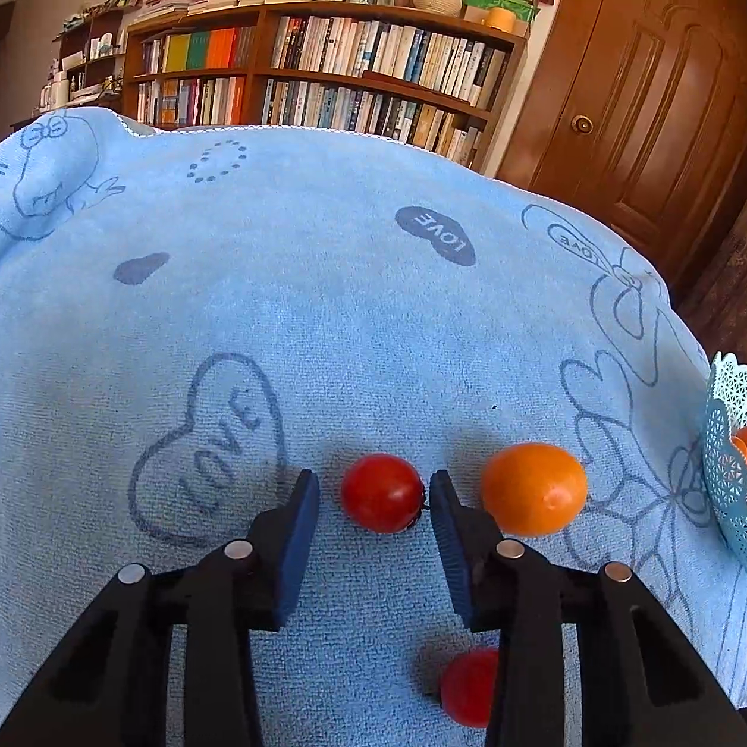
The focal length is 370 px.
Do you know how wide the red tomato at (x=383, y=492) is? Measure in centimeters. Return JSON.
Answer: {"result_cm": 2.7}
Which one is closer up, the orange at (x=531, y=484) or the blue towel at (x=145, y=326)? Return JSON.
Answer: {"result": "orange"}
which one closer to camera, the red tomato at (x=383, y=492) or the bookshelf at (x=486, y=119)? Return JSON.
Answer: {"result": "red tomato"}
